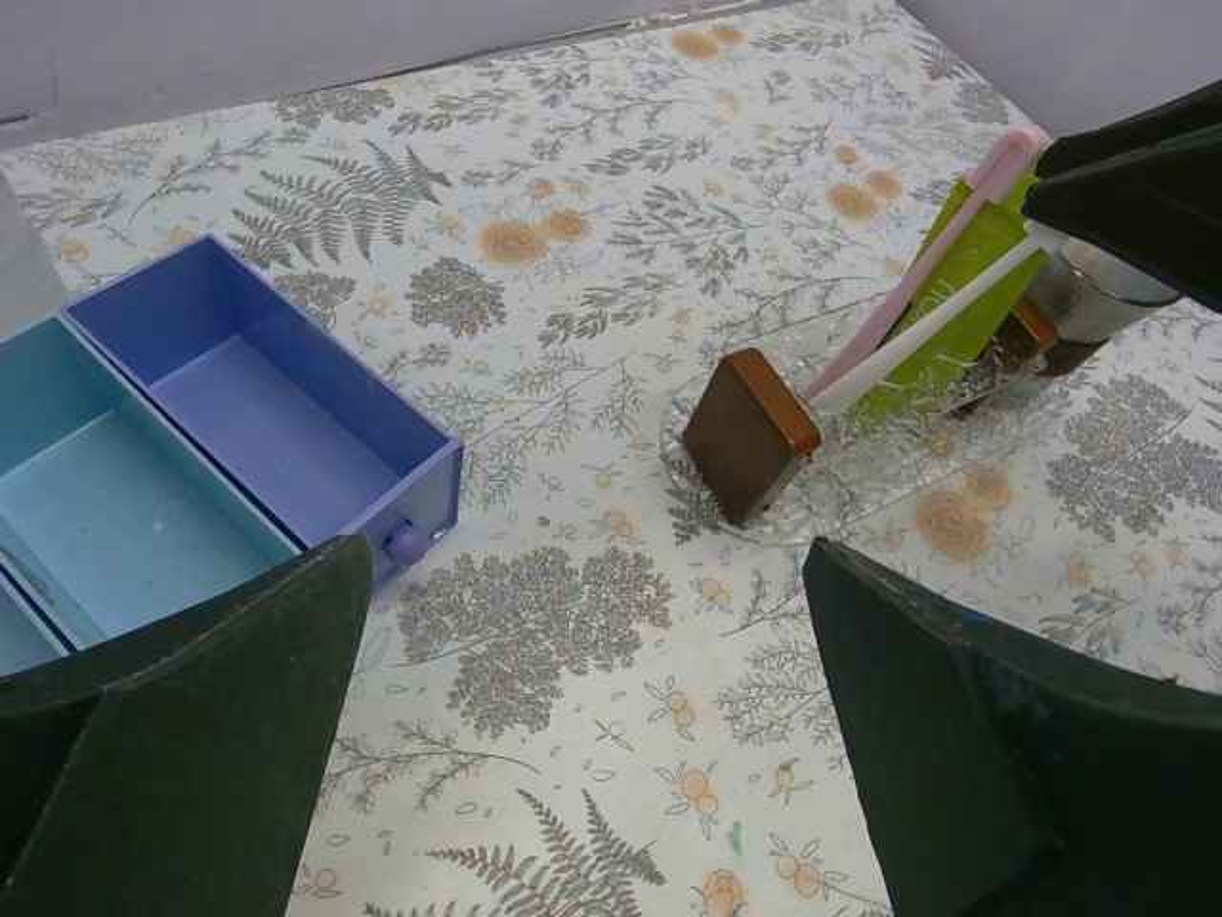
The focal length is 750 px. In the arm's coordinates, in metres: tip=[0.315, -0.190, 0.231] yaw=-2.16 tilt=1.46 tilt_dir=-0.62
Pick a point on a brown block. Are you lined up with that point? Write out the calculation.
Brown block: at (749, 438)
Where the gripper would land, going straight down: (505, 767)
Offset right in the image ~ 0.101 m
Offset up in the image ~ 0.139 m
Image right, in the arm's axes = (cos(yaw), sin(yaw)) = (cos(-2.16), sin(-2.16)) = (-0.556, -0.831)
Image up, in the arm's axes = (-sin(yaw), cos(yaw)) = (0.831, -0.556)
Move = offset right * image right + offset up * image up = 0.101 * (-0.556, -0.831) + 0.139 * (0.831, -0.556) = (0.059, -0.161) m
Target = tip + move = (0.315, -0.190) + (0.059, -0.161) = (0.374, -0.351) m
Distance to move = sqrt(0.059**2 + (-0.161)**2) = 0.171 m
Lined up (within 0.02 m)? 0.171 >= 0.02, so no
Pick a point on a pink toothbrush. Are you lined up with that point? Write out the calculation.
Pink toothbrush: at (1020, 144)
Where the gripper would land, going straight down: (505, 767)
Offset right in the image ~ 0.166 m
Offset up in the image ~ 0.189 m
Image right, in the arm's axes = (cos(yaw), sin(yaw)) = (cos(-2.16), sin(-2.16)) = (-0.556, -0.831)
Image up, in the arm's axes = (-sin(yaw), cos(yaw)) = (0.831, -0.556)
Move = offset right * image right + offset up * image up = 0.166 * (-0.556, -0.831) + 0.189 * (0.831, -0.556) = (0.065, -0.243) m
Target = tip + move = (0.315, -0.190) + (0.065, -0.243) = (0.380, -0.433) m
Distance to move = sqrt(0.065**2 + (-0.243)**2) = 0.252 m
Lined up (within 0.02 m)? 0.252 >= 0.02, so no
